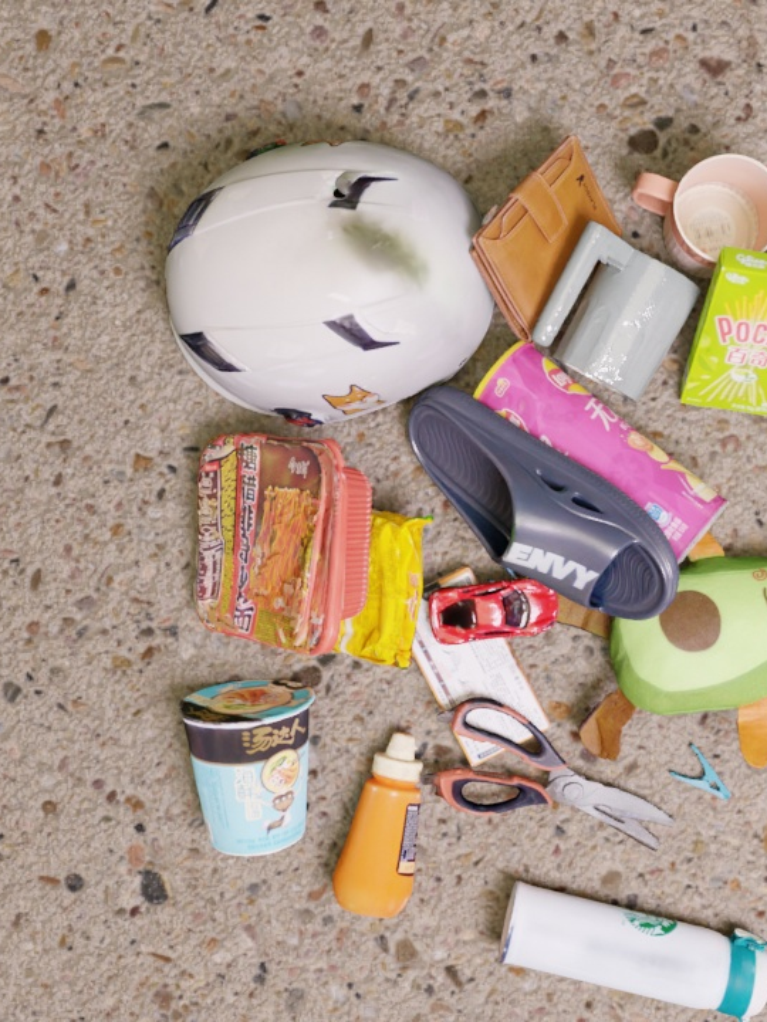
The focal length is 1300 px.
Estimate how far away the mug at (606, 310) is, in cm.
103.3
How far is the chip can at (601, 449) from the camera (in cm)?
103.7
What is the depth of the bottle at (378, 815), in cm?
108.3
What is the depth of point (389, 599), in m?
1.039
